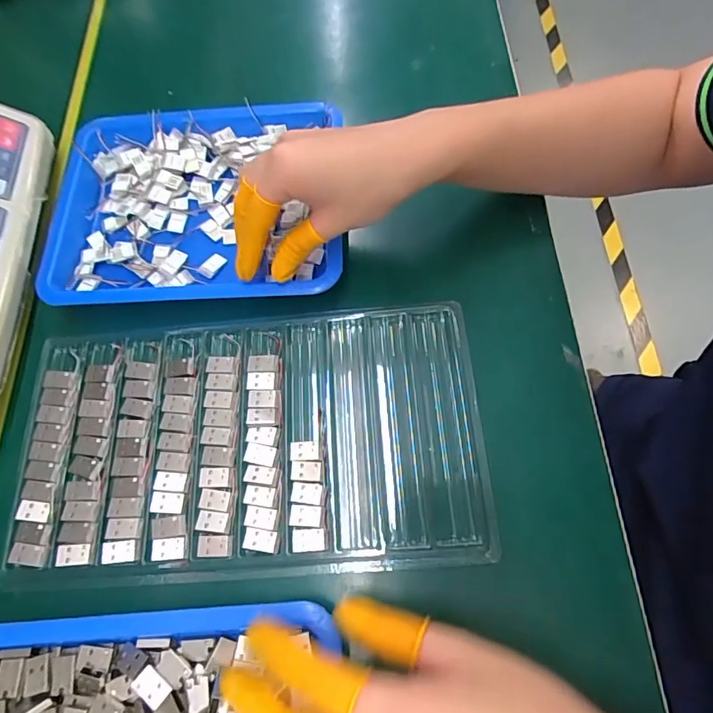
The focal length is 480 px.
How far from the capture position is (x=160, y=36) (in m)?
0.634

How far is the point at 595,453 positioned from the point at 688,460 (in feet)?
0.197

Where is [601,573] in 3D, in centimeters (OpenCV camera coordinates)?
(14.5, 12.9, 28.2)

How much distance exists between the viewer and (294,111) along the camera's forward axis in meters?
0.379

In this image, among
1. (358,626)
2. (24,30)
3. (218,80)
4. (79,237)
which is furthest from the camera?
(218,80)

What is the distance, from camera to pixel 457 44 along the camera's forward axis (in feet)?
1.411

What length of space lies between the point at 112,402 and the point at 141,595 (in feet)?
0.399

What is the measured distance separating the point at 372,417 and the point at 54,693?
0.224m

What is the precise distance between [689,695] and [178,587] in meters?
0.364

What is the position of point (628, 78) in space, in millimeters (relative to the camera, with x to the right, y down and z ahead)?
(179, -183, 317)

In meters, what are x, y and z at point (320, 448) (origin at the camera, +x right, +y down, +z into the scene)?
(-0.022, 0.057, 0.294)

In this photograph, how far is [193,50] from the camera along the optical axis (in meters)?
0.664

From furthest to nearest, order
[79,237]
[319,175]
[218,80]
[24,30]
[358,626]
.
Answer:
[218,80], [24,30], [79,237], [319,175], [358,626]

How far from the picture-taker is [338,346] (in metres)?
0.322

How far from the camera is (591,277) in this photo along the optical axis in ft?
3.797

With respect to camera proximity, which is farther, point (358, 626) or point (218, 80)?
point (218, 80)

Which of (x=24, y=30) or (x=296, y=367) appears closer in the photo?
(x=296, y=367)

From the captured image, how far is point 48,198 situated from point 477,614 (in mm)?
430

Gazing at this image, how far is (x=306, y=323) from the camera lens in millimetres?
326

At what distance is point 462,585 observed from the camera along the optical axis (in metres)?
0.295

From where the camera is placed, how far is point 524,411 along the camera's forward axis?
323 mm

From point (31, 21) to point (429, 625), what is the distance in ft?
2.352

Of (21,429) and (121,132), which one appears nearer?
(21,429)
